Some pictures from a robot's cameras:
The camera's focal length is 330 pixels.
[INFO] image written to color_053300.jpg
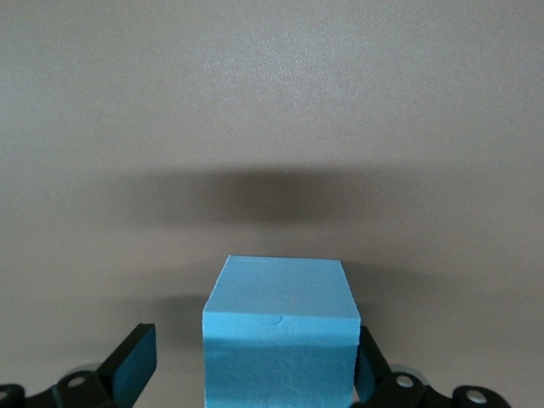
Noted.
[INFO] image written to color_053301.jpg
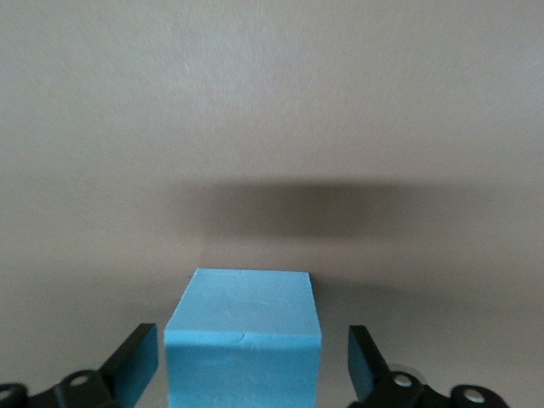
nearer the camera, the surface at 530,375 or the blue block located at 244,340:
The blue block located at 244,340.
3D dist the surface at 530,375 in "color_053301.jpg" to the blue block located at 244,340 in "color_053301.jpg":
0.185 m.
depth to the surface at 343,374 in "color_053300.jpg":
0.125 m.
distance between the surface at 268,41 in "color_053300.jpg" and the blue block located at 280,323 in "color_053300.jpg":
0.116 m.
